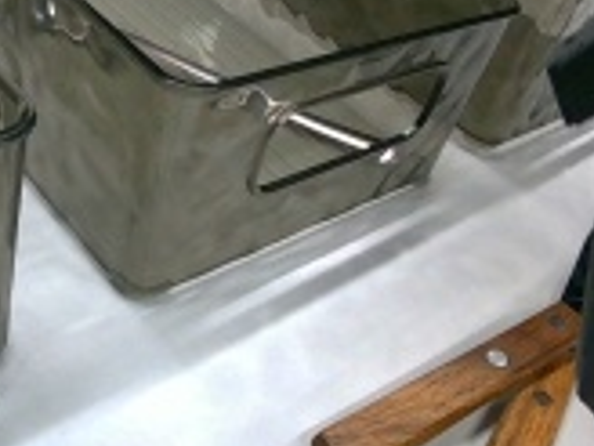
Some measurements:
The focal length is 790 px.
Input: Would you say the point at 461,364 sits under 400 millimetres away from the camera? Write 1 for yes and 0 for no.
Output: 1
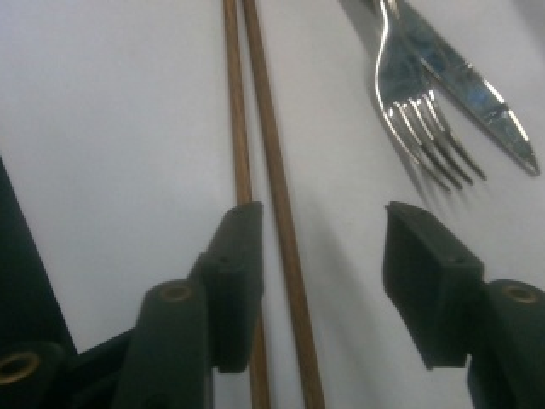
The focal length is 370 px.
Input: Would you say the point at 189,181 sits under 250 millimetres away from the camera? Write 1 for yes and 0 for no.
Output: 1
